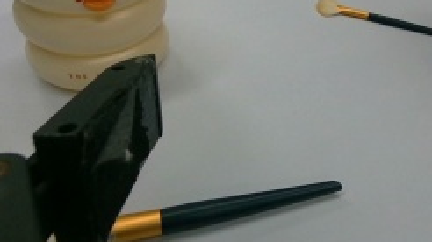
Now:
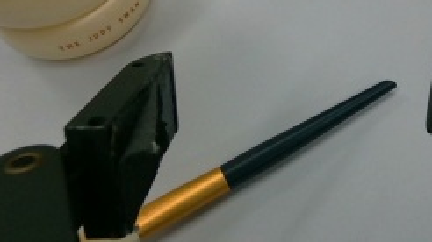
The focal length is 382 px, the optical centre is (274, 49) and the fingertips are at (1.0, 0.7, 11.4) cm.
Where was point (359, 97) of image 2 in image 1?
[305, 187]
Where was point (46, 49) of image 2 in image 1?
[57, 74]
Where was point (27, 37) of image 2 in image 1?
[46, 58]
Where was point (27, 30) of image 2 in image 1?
[49, 52]
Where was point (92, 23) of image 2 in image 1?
[103, 65]
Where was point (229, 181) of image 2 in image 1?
[163, 225]
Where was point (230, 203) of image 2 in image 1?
out of view
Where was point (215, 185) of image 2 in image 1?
[147, 223]
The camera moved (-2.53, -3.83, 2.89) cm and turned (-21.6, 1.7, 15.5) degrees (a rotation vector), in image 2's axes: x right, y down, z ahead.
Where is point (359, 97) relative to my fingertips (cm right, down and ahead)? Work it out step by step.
In image 1: (305, 187)
Lens distortion: small
Without the rotation = (305, 187) rotated by (21.6, -1.7, -15.5) degrees = (307, 28)
Disparity in y = 28 - 97 = -69 px
Pixels from centre = 28 - 49 = -21 px
Depth = (focal length · move down - pixels from centre · move ahead) / disparity = (382 · (-3.83) - (-21) · 2.89) / (-69) = (-1463.06 - (-60.69)) / (-69) = -1402.37 / (-69) = 20.3 cm
Right of the camera = (x - centre x) · depth / focal length = (359 - 274) · 20.3 / 382 = 4.5 cm
Down from the camera = (y - centre y) · depth / focal length = (97 - 49) · 20.3 / 382 = 2.6 cm
Offset = (right, down, depth) - fingertips = (4.5, 2.6, 20.3) - (1.0, 0.7, 11.4) = (3.5, 1.9, 8.9) cm
Between the fingers? no
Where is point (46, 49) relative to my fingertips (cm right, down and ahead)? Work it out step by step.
In image 1: (57, 74)
Lens distortion: small
Without the rotation = (57, 74) rotated by (21.6, -1.7, -15.5) degrees = (33, -10)
Disparity in y = -10 - 49 = -59 px
Pixels from centre = -10 - 49 = -59 px
Depth = (focal length · move down - pixels from centre · move ahead) / disparity = (382 · (-3.83) - (-59) · 2.89) / (-59) = (-1463.06 - (-170.51)) / (-59) = -1292.55 / (-59) = 21.9 cm
Right of the camera = (x - centre x) · depth / focal length = (46 - 274) · 21.9 / 382 = -13.1 cm
Down from the camera = (y - centre y) · depth / focal length = (49 - 49) · 21.9 / 382 = 0.0 cm
Offset = (right, down, depth) - fingertips = (-13.1, 0.0, 21.9) - (1.0, 0.7, 11.4) = (-14.1, -0.7, 10.5) cm
Between the fingers? no
